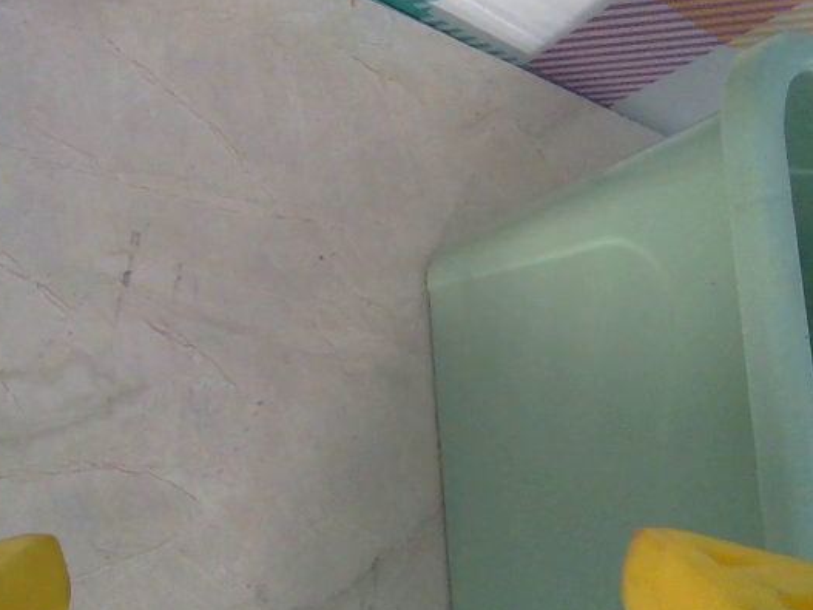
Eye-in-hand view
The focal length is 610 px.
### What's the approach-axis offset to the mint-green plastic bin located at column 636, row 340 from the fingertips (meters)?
The mint-green plastic bin located at column 636, row 340: 0.128m.

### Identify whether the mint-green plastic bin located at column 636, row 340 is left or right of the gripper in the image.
I'd say right.

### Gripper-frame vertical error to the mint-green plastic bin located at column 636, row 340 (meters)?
The gripper should go 0.026m down.

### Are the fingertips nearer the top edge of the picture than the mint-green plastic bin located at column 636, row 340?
No.

